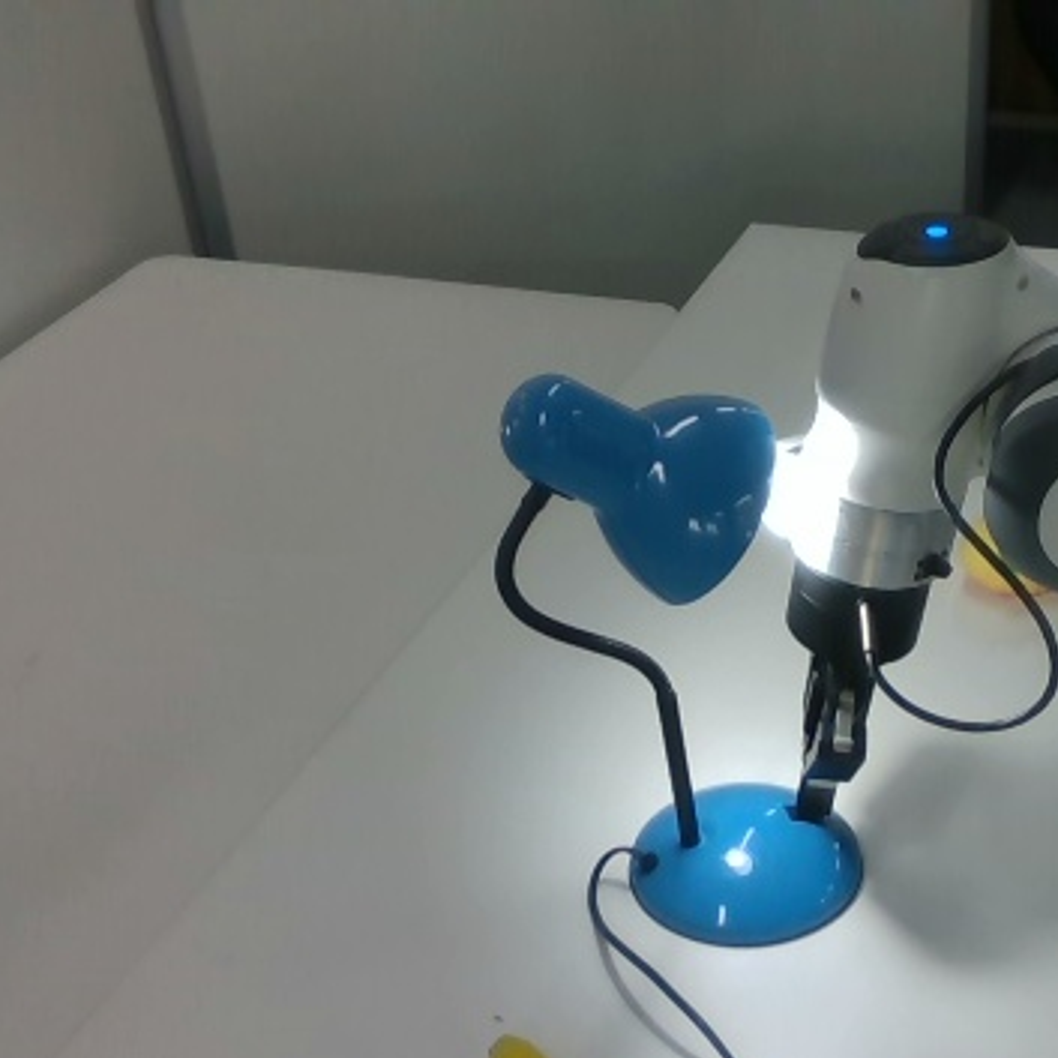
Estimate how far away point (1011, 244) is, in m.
0.863
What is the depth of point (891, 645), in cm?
96.8
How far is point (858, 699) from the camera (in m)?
0.980
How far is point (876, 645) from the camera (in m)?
0.965
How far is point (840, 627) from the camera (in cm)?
95.8
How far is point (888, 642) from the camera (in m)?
0.967
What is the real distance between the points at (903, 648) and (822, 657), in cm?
4.4
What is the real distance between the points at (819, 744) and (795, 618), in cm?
6.8
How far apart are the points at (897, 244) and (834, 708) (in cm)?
25.4
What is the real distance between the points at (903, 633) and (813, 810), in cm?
14.2
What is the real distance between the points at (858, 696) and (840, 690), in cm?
1.0
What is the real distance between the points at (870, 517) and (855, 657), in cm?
8.9
